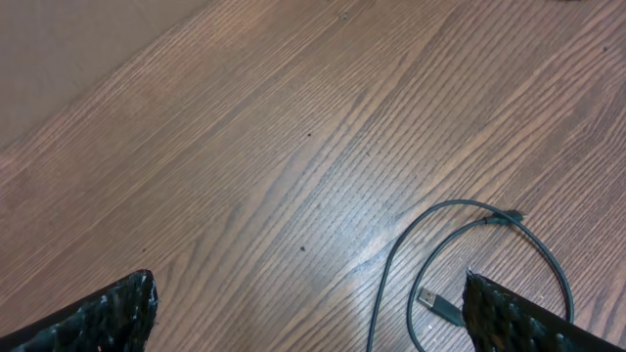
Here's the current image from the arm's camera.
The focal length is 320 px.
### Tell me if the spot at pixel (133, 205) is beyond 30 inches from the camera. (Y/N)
N

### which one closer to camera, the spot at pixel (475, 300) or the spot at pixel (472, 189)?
spot at pixel (475, 300)

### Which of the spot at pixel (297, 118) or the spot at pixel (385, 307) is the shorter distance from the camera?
spot at pixel (385, 307)

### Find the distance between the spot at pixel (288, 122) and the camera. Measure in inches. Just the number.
13.9

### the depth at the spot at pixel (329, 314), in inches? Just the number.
11.0

